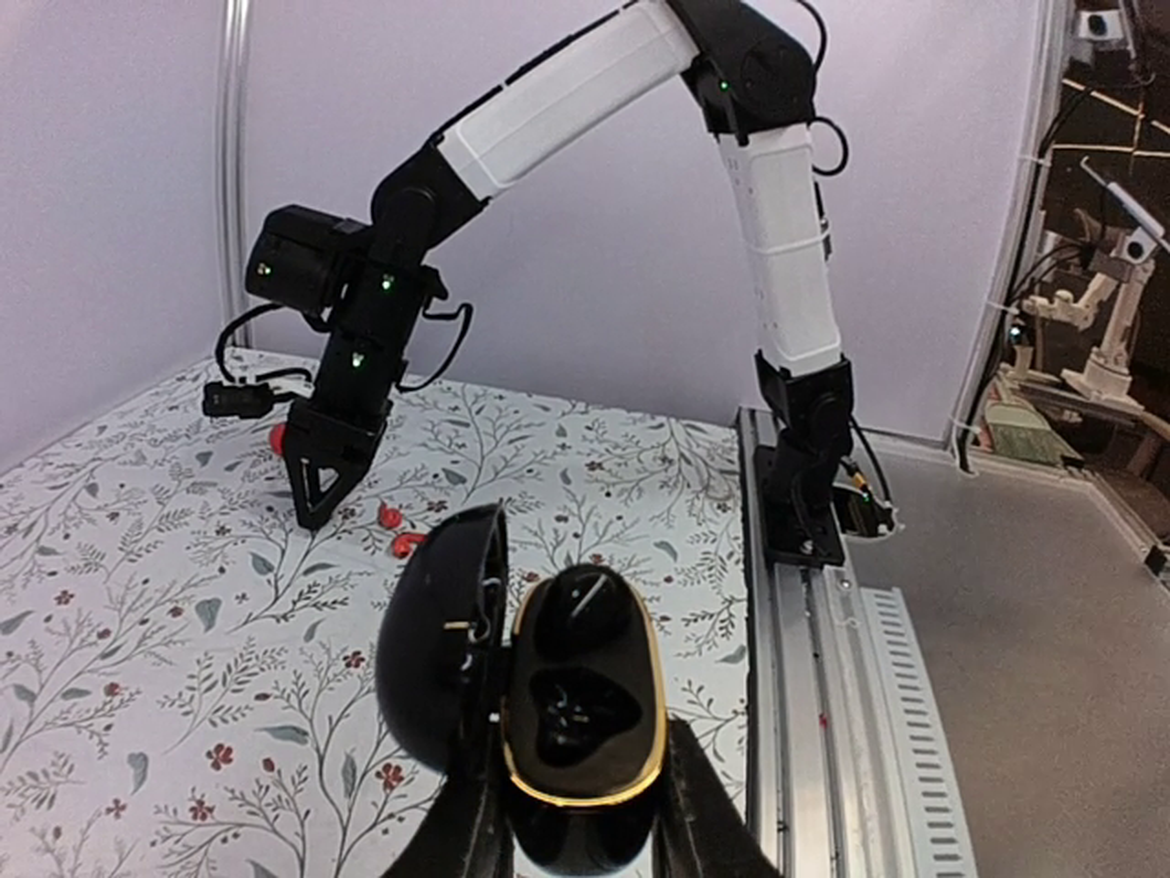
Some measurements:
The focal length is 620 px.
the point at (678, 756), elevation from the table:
8.7 inches
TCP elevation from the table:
8.0 inches
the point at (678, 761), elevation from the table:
8.7 inches
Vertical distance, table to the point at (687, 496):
0.0 inches
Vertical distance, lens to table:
11.4 inches
